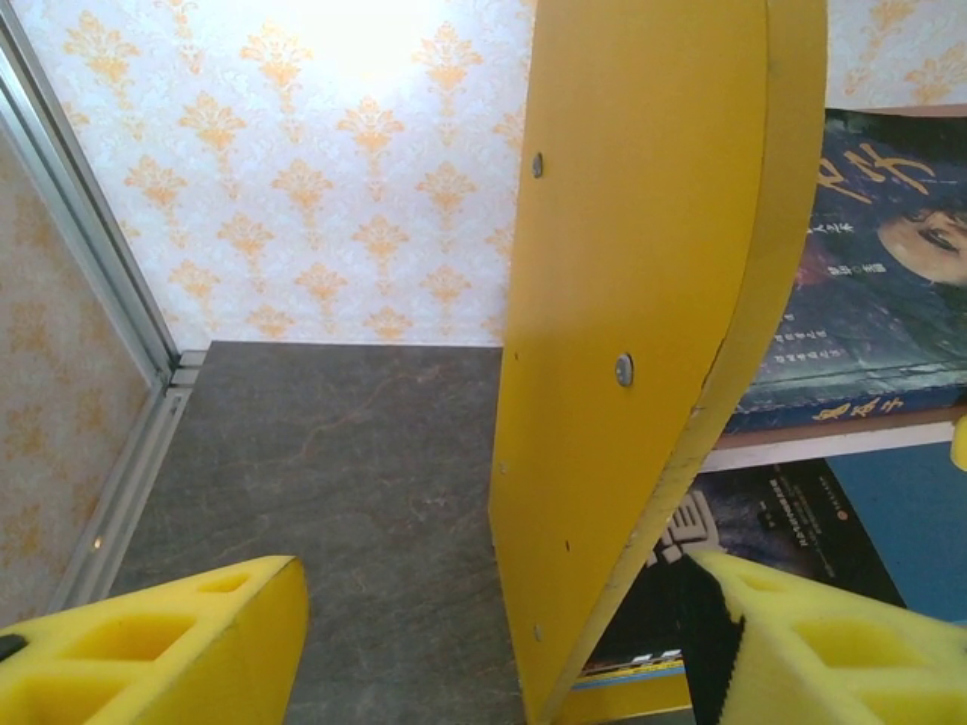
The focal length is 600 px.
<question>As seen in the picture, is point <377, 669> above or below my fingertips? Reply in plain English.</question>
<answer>Point <377, 669> appears below the fingertips in the picture.</answer>
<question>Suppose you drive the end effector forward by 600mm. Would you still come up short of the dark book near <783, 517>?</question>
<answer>Nope.</answer>
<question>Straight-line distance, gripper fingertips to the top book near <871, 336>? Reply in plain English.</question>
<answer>Straight-line range from the fingertips to the top book near <871, 336>: 154mm.</answer>
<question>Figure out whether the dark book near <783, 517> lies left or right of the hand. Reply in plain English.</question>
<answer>To reach the dark book near <783, 517>, the hand has to go right.</answer>
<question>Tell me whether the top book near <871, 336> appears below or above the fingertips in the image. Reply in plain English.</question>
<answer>The top book near <871, 336> appears above the fingertips in the image.</answer>
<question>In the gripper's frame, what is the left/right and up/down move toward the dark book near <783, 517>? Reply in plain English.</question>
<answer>Aligning the claw with the dark book near <783, 517> in the tool frame takes 202mm right and 194mm down.</answer>
